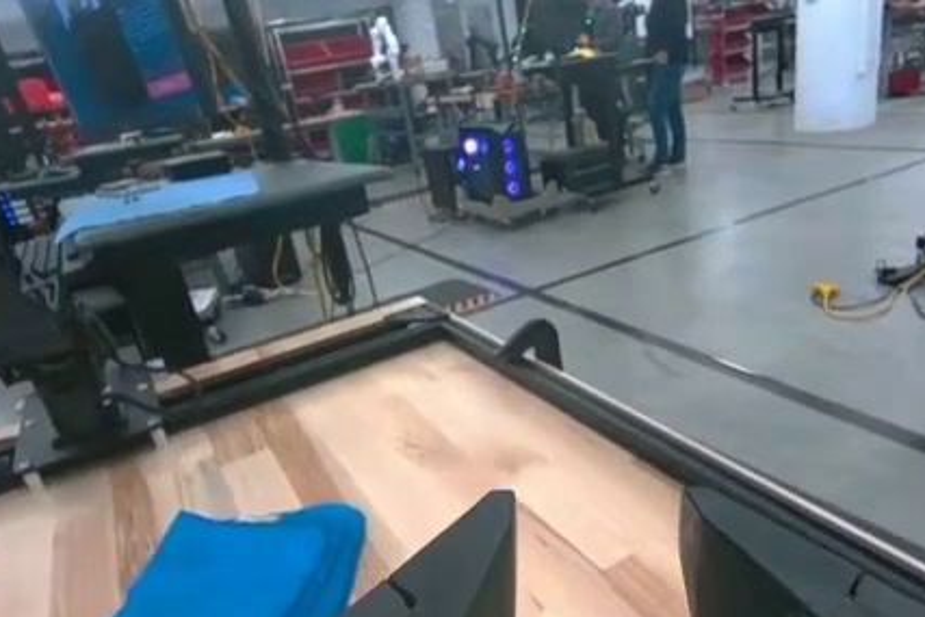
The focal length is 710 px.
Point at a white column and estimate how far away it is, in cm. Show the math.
Location: (835, 76)
Opposite edges: (798, 64), (880, 67)
Apparent span = √((880 − 798)² + (67 − 64)²) = 82 px
Real span ≈ 62.6 cm
Depth = focal length × real span ÷ apparent span = 710 × 62.6 ÷ 82 = 542.0 cm
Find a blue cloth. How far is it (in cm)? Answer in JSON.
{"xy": [241, 585], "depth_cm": 44.5}
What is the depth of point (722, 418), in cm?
235.1
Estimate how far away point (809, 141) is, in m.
5.868
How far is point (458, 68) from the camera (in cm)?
557.4
